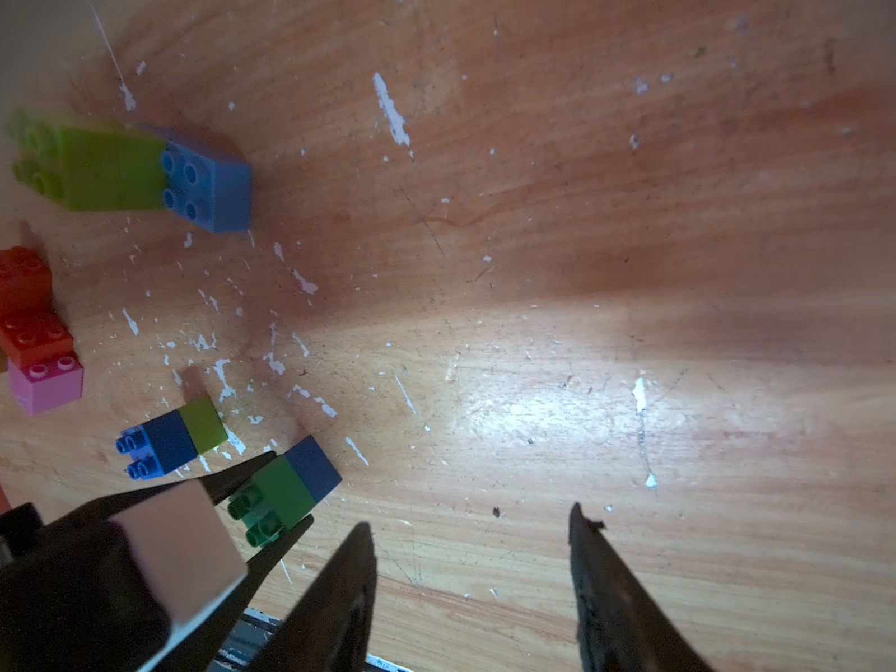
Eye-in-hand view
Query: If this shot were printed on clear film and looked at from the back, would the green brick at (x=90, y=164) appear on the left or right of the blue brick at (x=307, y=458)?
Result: Right.
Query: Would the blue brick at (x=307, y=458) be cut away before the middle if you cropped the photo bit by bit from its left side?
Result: Yes.
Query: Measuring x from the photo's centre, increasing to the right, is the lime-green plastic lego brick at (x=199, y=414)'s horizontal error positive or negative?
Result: Negative.
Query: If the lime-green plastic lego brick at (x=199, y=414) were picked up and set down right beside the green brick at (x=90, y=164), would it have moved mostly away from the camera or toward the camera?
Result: Toward the camera.
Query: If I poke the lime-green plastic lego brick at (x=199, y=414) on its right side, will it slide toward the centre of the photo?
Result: No.
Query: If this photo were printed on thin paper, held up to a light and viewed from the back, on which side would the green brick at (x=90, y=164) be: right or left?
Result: Right.
